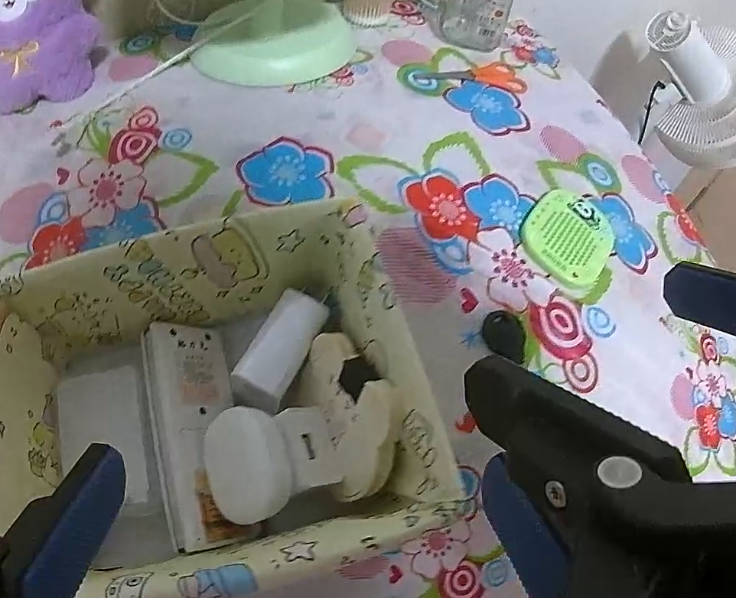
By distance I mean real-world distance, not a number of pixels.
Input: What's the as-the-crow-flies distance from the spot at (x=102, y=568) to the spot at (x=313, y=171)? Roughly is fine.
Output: 0.31m
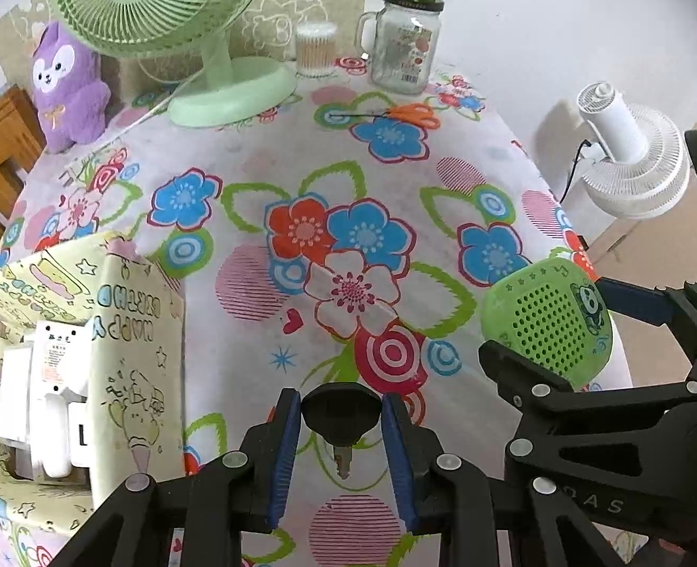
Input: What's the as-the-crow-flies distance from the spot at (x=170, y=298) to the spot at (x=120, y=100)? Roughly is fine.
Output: 0.45m
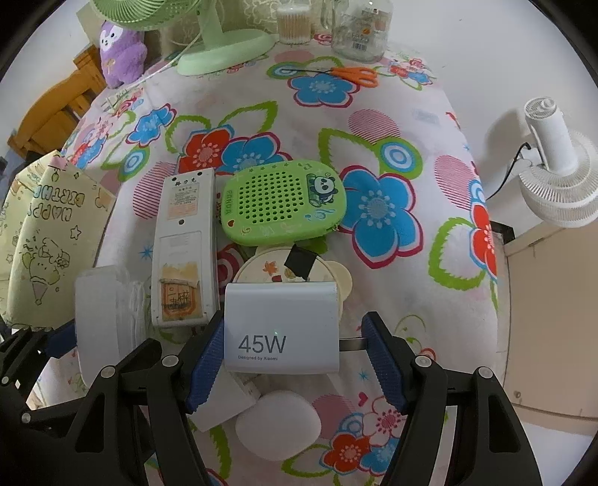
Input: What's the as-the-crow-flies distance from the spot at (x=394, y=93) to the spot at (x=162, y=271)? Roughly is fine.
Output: 0.31m
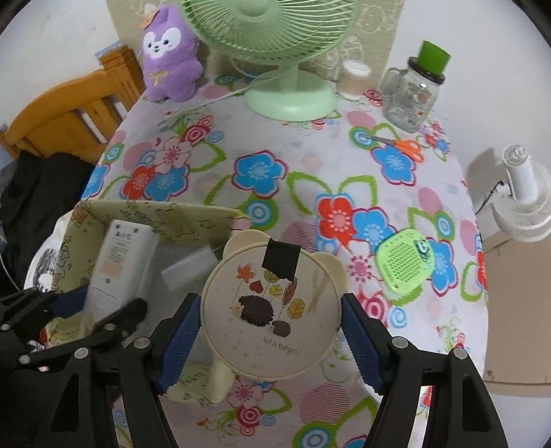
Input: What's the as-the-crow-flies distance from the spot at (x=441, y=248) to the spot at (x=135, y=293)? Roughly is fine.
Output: 0.37m
